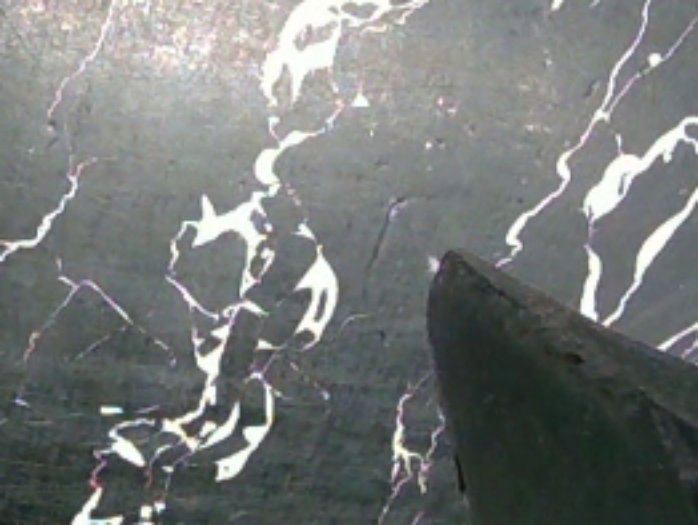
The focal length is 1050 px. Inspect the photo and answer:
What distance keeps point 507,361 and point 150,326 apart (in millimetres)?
170

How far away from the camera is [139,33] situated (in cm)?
23.4

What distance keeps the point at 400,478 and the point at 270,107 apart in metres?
0.141

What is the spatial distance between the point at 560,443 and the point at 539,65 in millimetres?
186

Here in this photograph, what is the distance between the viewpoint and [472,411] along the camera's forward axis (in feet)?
0.449

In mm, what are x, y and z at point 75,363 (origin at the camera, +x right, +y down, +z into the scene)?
(-73, 27, 277)

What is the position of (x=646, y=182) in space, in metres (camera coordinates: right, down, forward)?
(0.082, -0.024, 0.317)

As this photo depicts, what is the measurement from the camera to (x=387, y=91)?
26.8 centimetres

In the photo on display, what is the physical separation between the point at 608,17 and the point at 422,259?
0.264 feet

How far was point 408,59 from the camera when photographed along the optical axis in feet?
0.870

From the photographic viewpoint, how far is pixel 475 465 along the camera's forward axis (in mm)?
137

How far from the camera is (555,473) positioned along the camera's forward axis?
11.2cm

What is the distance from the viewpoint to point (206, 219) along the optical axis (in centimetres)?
26.8

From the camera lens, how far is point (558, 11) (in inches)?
10.81

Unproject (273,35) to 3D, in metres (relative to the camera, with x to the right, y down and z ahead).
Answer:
(-0.018, -0.054, 0.247)

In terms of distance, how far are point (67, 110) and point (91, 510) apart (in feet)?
0.422

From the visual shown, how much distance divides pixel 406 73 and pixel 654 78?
0.240 ft

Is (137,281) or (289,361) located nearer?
(137,281)

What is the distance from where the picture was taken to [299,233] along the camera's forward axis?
281 millimetres
